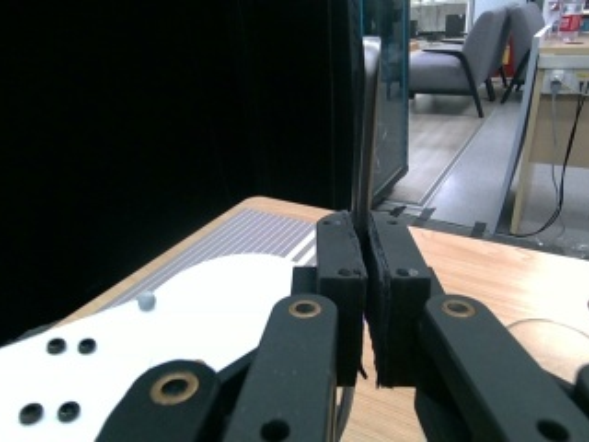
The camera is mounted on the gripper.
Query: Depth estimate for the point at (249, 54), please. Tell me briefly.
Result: It's about 144 centimeters away.
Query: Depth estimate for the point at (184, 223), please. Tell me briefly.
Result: 147 centimeters from the camera.
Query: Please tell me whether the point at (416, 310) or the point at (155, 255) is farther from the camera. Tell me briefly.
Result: It's the point at (155, 255).
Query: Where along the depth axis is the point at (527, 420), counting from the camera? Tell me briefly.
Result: Close to 5 centimeters.
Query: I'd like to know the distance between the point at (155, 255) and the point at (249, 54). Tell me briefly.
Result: 77 centimeters or so.
